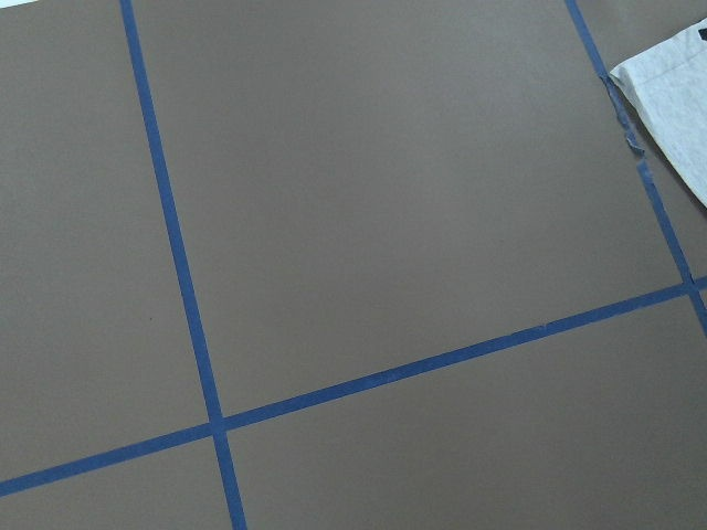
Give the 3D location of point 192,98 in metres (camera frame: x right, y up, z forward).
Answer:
(-0.141, 0.148, 0.450)

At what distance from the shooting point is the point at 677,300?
0.43 meters

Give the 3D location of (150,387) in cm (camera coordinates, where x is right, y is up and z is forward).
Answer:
(-15.6, -9.2, 39.5)

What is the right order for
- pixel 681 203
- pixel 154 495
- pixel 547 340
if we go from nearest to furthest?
pixel 154 495
pixel 547 340
pixel 681 203

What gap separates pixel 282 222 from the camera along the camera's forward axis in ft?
1.41

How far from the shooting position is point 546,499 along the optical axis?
1.280 feet

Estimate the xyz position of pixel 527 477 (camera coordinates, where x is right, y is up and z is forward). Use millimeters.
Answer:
(133, -161, 393)

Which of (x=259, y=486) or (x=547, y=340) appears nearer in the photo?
(x=259, y=486)

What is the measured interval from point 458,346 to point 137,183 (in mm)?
298

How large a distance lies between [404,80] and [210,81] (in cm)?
17.3

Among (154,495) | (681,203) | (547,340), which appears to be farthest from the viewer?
(681,203)

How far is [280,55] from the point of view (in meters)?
0.46

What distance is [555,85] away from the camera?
469 millimetres

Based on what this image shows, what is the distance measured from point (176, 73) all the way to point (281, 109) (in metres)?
0.10

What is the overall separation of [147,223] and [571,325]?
1.175 feet

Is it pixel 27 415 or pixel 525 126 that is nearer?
pixel 27 415

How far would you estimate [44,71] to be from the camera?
0.45 m

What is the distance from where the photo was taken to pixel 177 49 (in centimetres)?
46.0

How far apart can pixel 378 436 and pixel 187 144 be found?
0.29 metres

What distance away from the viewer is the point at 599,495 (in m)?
0.39

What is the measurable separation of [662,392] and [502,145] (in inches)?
9.56

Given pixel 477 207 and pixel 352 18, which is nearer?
pixel 477 207

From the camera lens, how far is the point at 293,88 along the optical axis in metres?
0.46
